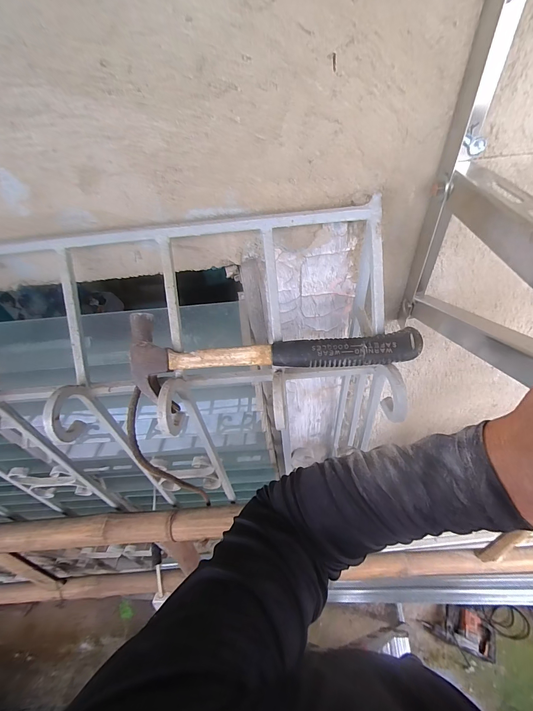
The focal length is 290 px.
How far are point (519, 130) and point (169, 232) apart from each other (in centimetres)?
33.5

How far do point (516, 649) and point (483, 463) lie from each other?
2580 mm

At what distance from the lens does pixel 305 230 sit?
32.5 cm

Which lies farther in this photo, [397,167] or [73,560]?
[73,560]

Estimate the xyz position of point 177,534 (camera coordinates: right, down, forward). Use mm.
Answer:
(-144, 293, 481)

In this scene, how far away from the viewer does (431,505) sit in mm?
189

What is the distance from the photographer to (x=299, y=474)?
30.1 cm

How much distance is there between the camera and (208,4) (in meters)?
0.212

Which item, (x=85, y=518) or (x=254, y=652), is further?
(x=85, y=518)

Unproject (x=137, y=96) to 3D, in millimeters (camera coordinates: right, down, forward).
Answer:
(-104, -210, 247)

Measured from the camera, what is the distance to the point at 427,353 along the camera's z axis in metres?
0.473

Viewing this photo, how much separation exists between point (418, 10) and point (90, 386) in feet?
1.405

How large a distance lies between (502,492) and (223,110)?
0.340 meters

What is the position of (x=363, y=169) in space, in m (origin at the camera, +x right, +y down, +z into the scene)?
(0.094, -0.178, 0.283)

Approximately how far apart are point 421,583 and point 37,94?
2018mm

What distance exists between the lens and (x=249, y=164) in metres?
0.280

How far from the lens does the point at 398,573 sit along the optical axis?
2.159ft

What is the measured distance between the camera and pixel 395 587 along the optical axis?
144.7 centimetres

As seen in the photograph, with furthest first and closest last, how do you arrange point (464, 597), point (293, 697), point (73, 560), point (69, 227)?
point (464, 597) → point (73, 560) → point (69, 227) → point (293, 697)

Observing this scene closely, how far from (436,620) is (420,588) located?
57.8cm

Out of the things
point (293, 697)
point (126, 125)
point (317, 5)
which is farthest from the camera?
point (126, 125)

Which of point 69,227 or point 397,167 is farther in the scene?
point 69,227

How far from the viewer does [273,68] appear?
0.768ft
